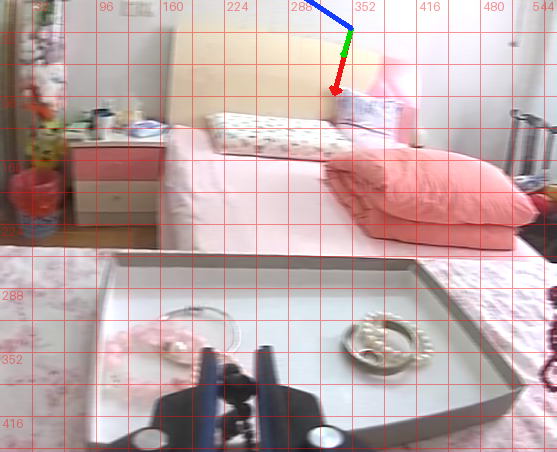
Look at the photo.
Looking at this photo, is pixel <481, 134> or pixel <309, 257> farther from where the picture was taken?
Pixel <481, 134>.
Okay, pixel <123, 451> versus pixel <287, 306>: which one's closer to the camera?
Pixel <123, 451>.
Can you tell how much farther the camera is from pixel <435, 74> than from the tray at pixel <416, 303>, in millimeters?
~2040 mm.
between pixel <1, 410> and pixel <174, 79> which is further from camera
Pixel <174, 79>.
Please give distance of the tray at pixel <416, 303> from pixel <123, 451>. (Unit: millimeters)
~401 mm.
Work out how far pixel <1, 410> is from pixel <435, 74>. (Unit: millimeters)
~2815 mm.
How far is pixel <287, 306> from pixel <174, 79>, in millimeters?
~1891 mm.
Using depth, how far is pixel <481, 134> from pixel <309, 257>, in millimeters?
~2894 mm.
